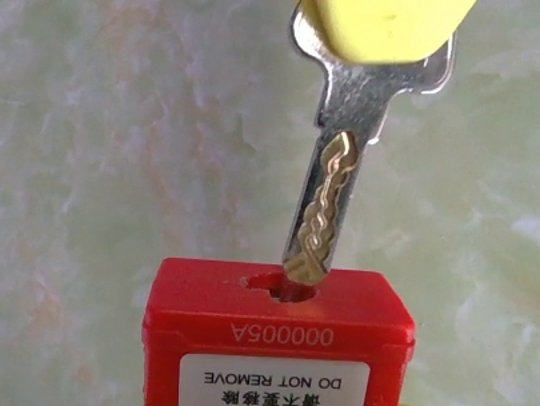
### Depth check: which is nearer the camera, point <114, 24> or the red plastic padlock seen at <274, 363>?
the red plastic padlock seen at <274, 363>

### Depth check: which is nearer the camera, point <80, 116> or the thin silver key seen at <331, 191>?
the thin silver key seen at <331, 191>

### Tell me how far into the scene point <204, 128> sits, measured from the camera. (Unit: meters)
0.315 meters

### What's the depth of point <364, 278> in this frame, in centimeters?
8.5 centimeters

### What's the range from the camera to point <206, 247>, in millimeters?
288 millimeters

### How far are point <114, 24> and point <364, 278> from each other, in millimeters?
343 millimeters

